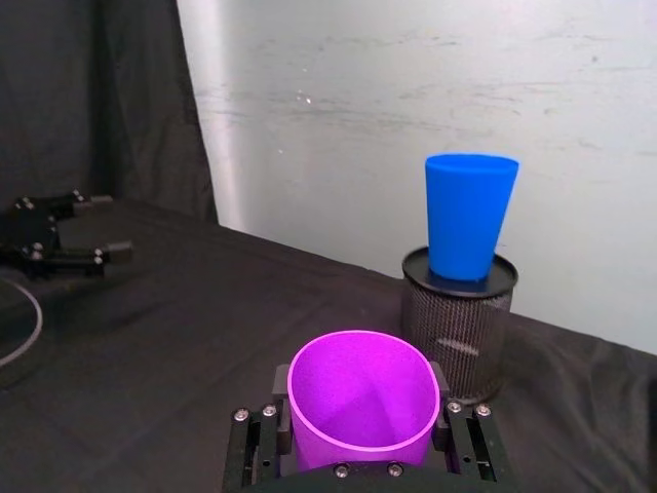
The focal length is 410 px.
How much distance separates the camera from pixel <409, 357>? Reply in plain English.
Close to 15.5 centimetres.
How far does the camera sit from the purple cup at <360, 395>? Reply in plain English.
Approximately 16.7 centimetres.
please estimate depth for pixel <623, 74>
Reply in plain English.
53.7 centimetres.
Along the viewing direction, how far away is pixel <611, 226>? Reply in plain English.
60.3 centimetres from the camera.
